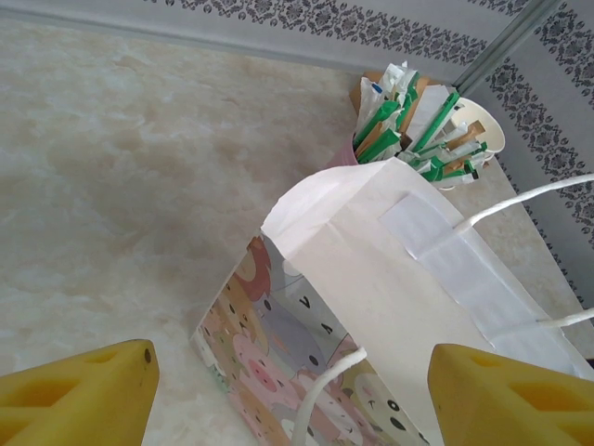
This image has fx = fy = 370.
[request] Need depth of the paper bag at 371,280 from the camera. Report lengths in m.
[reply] approximately 0.299 m
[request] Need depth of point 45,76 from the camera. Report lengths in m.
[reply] approximately 0.468 m
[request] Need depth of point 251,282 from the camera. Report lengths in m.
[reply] approximately 0.196 m
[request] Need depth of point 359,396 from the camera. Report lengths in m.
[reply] approximately 0.170 m
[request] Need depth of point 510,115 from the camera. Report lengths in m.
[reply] approximately 0.840 m
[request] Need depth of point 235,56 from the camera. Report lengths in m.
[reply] approximately 0.631 m
